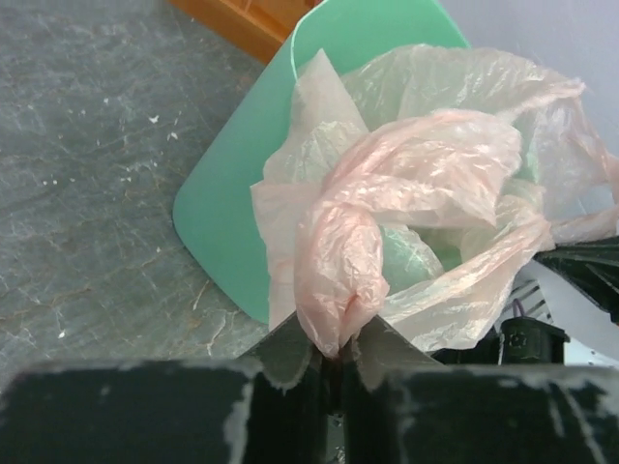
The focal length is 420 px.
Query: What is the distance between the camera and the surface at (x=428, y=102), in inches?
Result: 9.4 in
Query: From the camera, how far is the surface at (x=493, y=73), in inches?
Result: 9.4 in
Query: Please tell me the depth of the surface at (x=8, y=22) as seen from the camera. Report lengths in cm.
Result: 39.8 cm
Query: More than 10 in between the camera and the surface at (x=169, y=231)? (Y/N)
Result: Y
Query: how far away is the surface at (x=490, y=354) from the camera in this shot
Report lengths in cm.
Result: 53.5 cm
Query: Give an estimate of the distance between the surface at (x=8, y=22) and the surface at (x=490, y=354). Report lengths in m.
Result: 0.636 m
